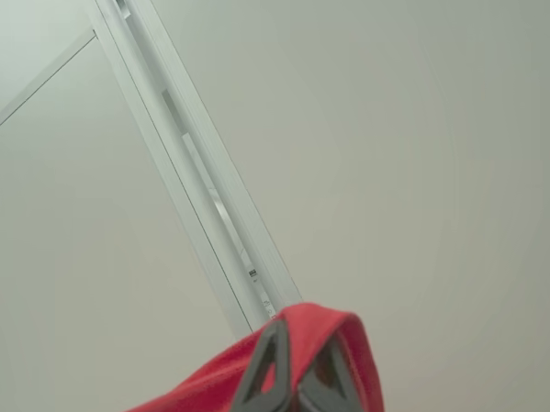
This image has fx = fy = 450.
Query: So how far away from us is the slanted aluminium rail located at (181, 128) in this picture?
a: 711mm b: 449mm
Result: b
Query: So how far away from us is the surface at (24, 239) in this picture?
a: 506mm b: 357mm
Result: a
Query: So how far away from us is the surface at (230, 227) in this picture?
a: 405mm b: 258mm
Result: a
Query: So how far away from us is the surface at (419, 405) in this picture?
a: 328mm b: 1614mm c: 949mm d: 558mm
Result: a
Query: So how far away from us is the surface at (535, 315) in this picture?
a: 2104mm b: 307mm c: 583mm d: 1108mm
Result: b
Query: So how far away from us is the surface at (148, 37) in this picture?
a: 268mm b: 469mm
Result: b
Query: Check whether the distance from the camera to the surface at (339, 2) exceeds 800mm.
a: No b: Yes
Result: a
